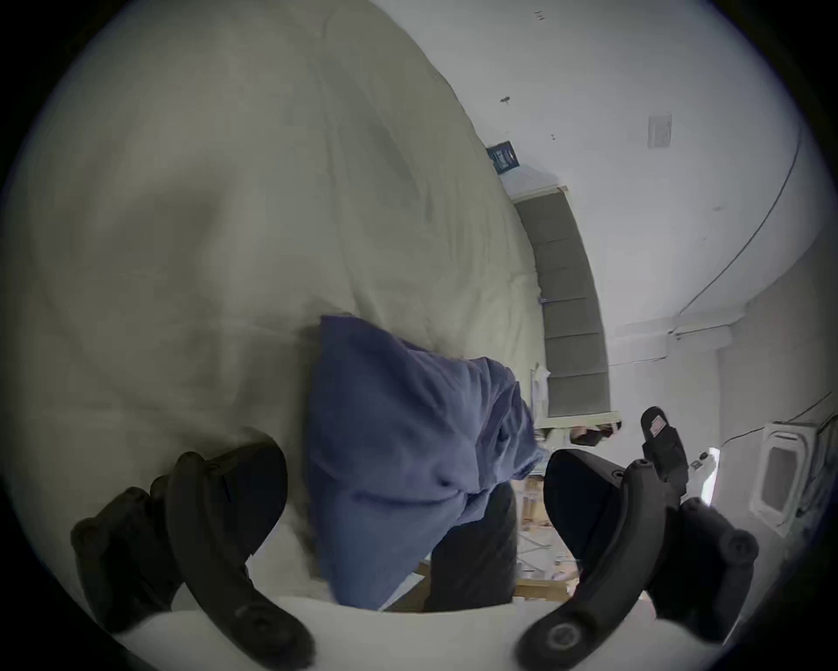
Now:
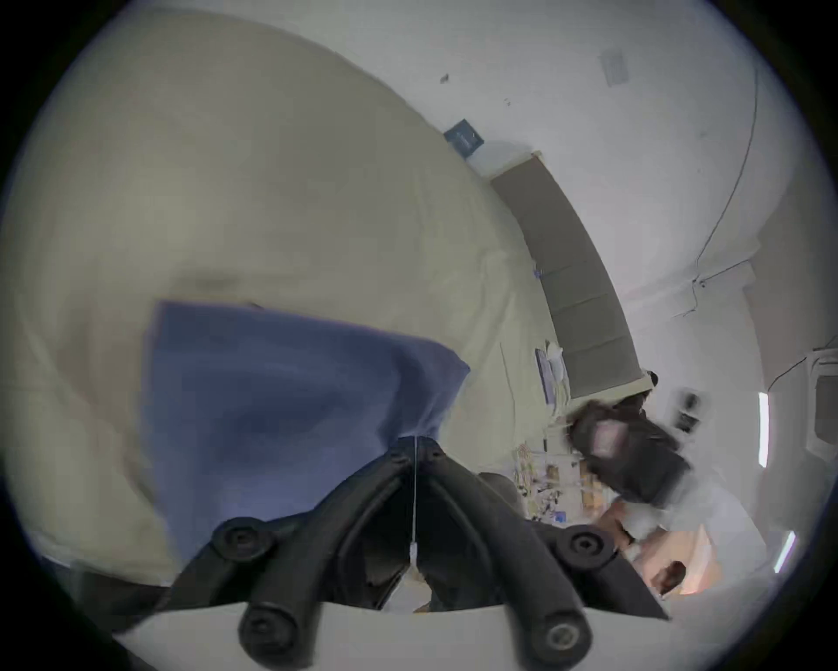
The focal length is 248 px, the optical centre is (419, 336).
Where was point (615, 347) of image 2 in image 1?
[595, 380]
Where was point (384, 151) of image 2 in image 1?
[462, 165]
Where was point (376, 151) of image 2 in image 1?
[458, 164]
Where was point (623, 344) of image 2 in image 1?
[602, 380]
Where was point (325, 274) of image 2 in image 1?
[439, 284]
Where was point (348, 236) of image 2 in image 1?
[449, 250]
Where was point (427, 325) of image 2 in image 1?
[483, 339]
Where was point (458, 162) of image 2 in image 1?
[496, 181]
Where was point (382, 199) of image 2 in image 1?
[464, 216]
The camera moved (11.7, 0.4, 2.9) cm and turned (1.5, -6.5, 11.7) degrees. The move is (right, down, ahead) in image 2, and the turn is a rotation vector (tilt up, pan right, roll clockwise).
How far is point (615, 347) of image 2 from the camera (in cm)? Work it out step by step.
Same point in image 1: (595, 380)
Lens distortion: too large to triangulate
Depth by eye: about 70.3 cm
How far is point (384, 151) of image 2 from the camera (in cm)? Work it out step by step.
Same point in image 1: (462, 165)
Lens distortion: too large to triangulate
Depth by eye: about 34.7 cm
